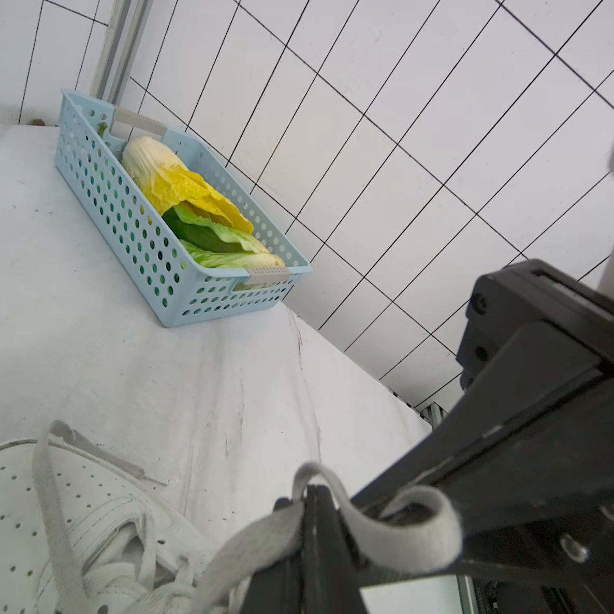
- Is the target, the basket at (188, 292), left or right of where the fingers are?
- Compared with the jaws, the basket at (188, 292) is off to the left.
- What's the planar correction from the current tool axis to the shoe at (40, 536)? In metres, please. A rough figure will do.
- To line the gripper up with the shoe at (40, 536) in its own frame, it should move 0.10 m to the left and 0.06 m down.
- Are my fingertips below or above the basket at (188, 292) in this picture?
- The fingertips appear below the basket at (188, 292) in the picture.
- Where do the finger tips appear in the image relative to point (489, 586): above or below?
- In the image, the finger tips are above point (489, 586).
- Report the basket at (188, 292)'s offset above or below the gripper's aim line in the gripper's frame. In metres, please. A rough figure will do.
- In gripper coordinates, the vertical correction needed to align with the basket at (188, 292) is 0.04 m down.
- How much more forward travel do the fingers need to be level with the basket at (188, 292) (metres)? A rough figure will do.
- In the gripper's forward direction, the gap from the tips to the basket at (188, 292) measures 0.23 m.
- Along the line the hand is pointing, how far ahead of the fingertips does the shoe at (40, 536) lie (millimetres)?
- Along the gripper's pointing direction, the shoe at (40, 536) lies ahead of the fingertips by 29 mm.
